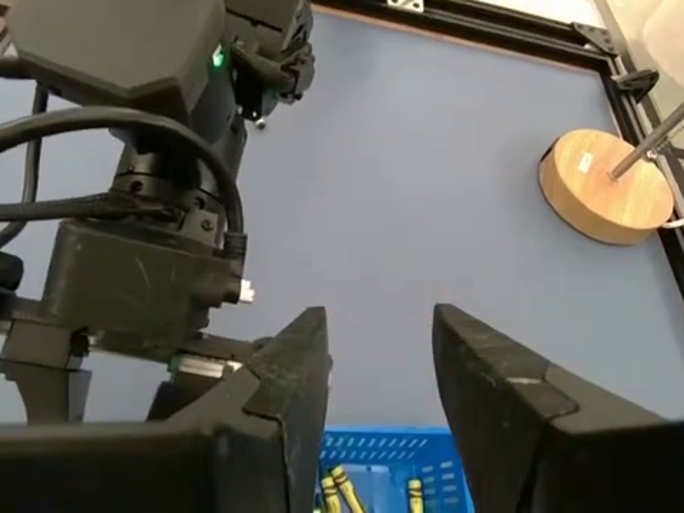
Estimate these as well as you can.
Q: At what distance from the camera does the spot at x=663, y=260 appear?
(A) 15 cm (B) 50 cm (C) 27 cm
A: B
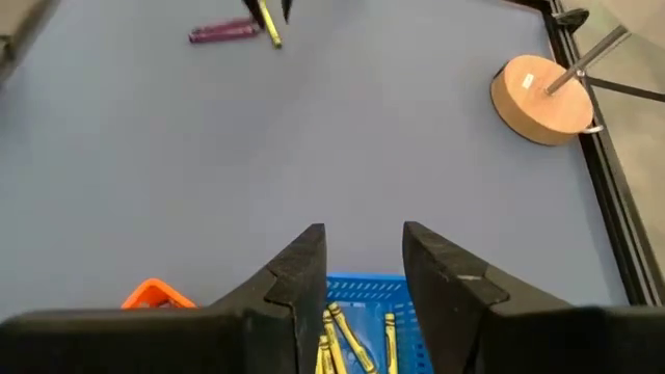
Q: At what distance from the camera does the spot at x=159, y=99 appear?
(A) 9 cm (B) 38 cm (C) 19 cm (D) 4 cm
A: B
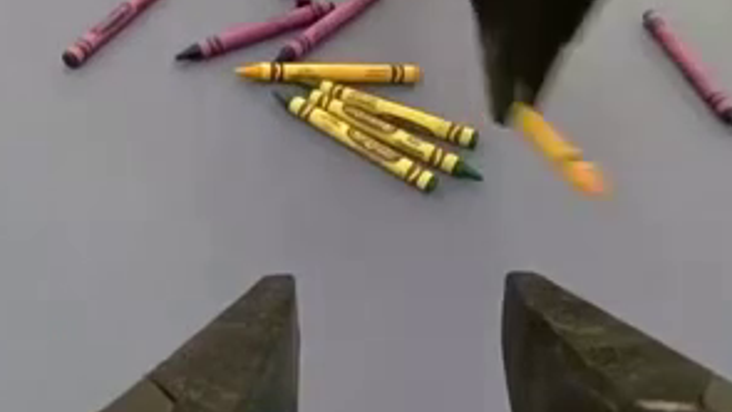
Q: At what distance from the camera does the spot at x=284, y=318 appear?
(A) 19 cm (B) 41 cm (C) 9 cm
A: C
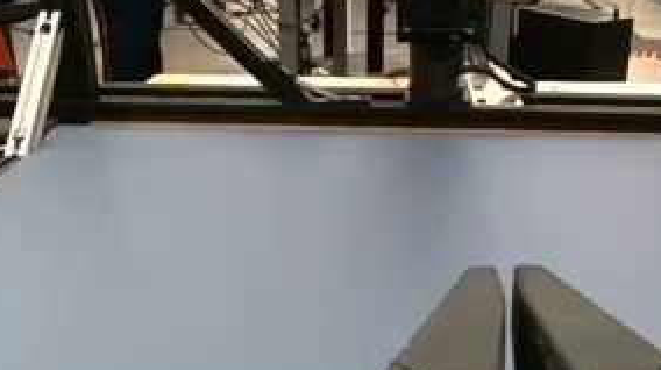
Q: At what distance from the camera does the spot at x=552, y=315 appear?
(A) 8 cm (B) 16 cm
A: A
